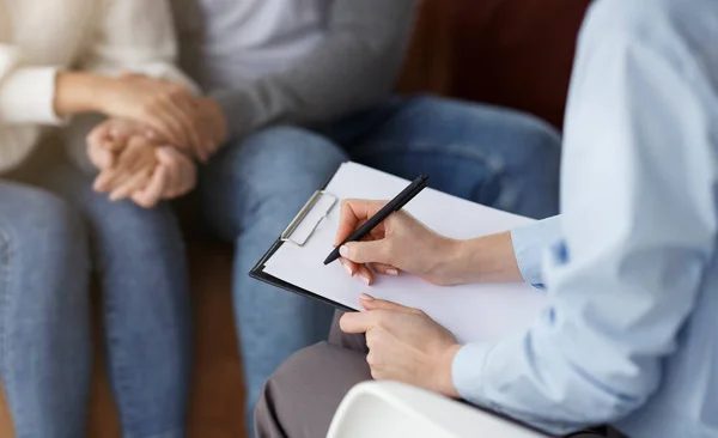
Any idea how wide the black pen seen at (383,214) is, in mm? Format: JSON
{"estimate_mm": 12}
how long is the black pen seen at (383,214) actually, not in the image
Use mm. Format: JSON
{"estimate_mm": 160}
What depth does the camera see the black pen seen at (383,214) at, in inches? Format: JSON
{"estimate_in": 56.8}
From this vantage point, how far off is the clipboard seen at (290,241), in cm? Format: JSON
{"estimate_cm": 149.3}
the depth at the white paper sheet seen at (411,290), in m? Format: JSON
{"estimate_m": 1.466}
